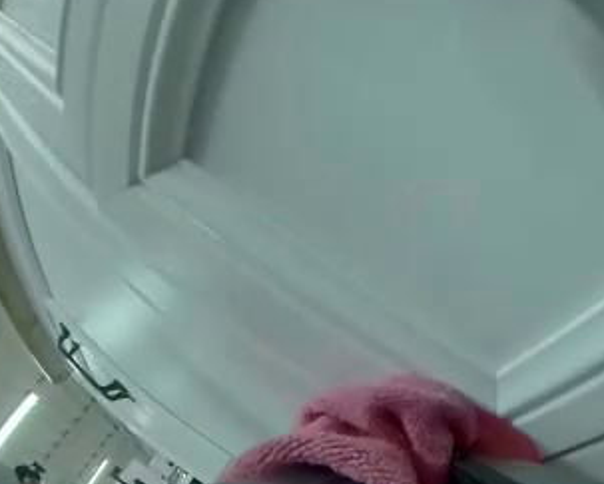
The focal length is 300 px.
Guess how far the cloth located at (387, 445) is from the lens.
0.079 m
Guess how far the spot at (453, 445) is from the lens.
0.077 m
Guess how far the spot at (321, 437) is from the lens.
0.084 m
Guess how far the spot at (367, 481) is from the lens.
0.071 m
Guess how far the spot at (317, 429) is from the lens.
0.087 m
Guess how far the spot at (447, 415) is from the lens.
0.081 m
